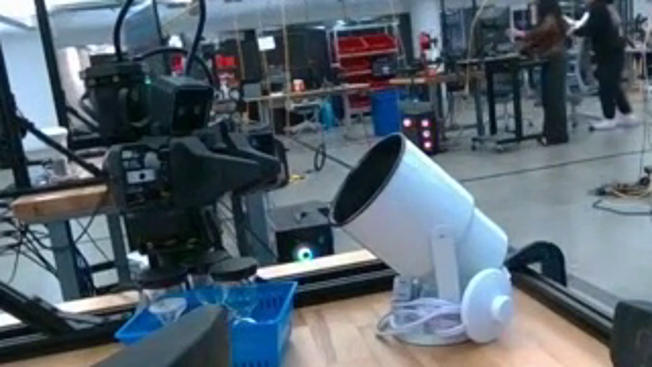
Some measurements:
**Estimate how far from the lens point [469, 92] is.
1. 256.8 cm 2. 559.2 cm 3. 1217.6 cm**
2

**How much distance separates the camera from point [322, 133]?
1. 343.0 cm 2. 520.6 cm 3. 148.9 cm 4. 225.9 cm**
2

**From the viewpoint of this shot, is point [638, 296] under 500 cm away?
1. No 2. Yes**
2

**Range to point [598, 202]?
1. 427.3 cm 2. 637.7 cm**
1

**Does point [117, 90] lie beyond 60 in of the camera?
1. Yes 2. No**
2

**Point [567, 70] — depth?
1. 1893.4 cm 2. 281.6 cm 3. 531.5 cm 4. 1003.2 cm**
3

